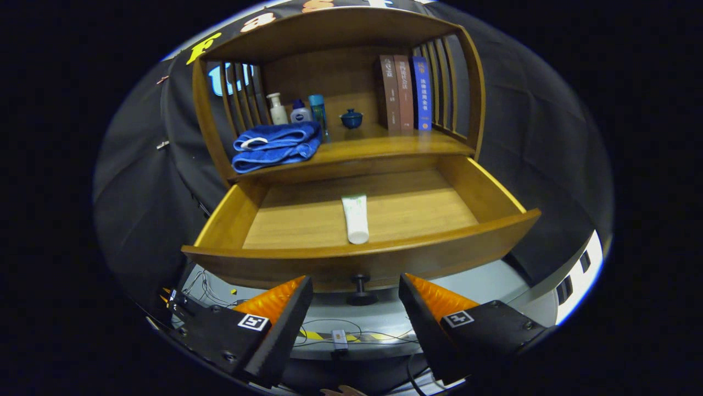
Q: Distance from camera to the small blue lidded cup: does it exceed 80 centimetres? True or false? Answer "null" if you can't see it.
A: false
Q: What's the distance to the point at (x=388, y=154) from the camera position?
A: about 31.0 centimetres
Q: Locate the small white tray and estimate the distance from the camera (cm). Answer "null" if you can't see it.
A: null
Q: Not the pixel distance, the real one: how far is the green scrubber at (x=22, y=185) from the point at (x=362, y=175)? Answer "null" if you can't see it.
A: null
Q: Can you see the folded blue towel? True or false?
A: true
